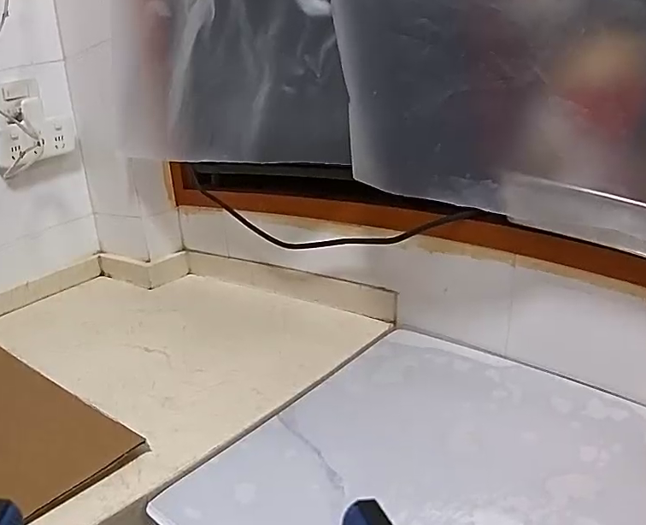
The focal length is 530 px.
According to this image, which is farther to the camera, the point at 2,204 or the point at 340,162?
the point at 2,204

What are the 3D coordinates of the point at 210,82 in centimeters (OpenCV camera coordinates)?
(-13.0, -23.2, 63.3)

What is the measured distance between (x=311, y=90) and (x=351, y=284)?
251mm

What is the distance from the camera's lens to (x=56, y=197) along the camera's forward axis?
2.698ft

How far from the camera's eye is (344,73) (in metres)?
0.514

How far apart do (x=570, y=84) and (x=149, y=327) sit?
22.89 inches

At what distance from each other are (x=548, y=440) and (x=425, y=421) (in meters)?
0.119

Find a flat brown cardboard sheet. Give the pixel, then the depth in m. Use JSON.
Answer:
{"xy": [10, 420], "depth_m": 0.443}

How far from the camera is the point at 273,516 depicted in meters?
0.351

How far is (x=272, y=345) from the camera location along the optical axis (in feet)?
1.988

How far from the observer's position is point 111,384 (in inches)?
20.76

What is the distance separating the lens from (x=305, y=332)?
64.2 centimetres

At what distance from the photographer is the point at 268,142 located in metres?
0.607

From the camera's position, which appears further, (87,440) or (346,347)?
(346,347)

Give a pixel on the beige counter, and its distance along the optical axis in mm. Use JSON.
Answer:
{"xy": [224, 360], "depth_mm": 577}

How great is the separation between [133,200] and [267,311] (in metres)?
0.299

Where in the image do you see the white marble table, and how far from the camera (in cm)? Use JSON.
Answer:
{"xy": [566, 505], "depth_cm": 35.2}

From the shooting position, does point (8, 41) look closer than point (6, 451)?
No

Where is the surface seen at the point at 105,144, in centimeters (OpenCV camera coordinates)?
(-34.5, -20.5, 80.2)

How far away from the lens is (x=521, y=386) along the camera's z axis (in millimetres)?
514
